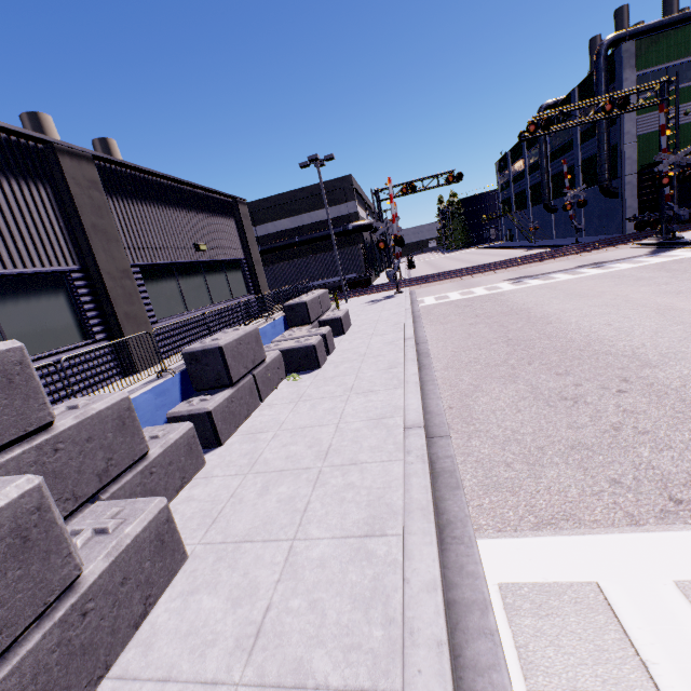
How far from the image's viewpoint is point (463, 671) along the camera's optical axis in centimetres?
257

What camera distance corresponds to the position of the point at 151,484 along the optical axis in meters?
4.90

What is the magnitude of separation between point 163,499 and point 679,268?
1974 centimetres

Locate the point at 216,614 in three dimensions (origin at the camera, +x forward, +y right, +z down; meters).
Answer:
(3.23, -1.20, 2.52)

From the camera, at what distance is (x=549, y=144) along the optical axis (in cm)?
4359

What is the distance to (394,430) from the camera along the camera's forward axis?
5.85 m

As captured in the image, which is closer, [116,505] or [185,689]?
[185,689]

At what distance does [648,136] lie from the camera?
1148 inches

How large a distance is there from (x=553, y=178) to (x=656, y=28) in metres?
16.6

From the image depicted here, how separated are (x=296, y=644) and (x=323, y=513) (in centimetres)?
148

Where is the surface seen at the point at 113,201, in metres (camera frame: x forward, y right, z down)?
(8.51, -5.70, -3.55)

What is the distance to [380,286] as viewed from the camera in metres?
31.6

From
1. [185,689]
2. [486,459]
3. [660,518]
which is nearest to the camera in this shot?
[185,689]

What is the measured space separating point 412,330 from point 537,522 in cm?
899

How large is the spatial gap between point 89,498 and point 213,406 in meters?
2.71

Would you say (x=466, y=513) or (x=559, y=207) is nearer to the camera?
(x=466, y=513)

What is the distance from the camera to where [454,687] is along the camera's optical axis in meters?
2.45

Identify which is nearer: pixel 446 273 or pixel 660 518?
pixel 660 518

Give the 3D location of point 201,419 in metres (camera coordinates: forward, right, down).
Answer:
(6.53, -2.72, 1.40)

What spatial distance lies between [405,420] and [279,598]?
11.3 feet

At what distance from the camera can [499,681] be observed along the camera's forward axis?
2463 millimetres

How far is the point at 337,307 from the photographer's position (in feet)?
72.2

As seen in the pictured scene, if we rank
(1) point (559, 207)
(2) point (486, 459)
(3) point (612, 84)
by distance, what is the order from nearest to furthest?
(2) point (486, 459) → (3) point (612, 84) → (1) point (559, 207)
